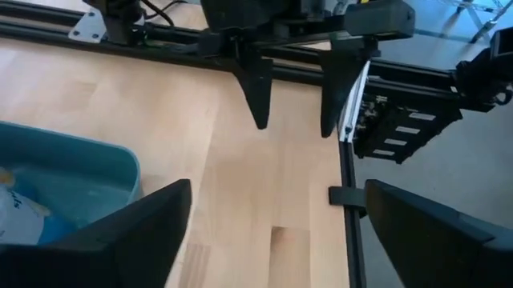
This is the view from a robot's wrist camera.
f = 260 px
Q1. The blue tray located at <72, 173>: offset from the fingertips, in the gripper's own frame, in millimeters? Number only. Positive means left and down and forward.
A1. (233, 80, 181)

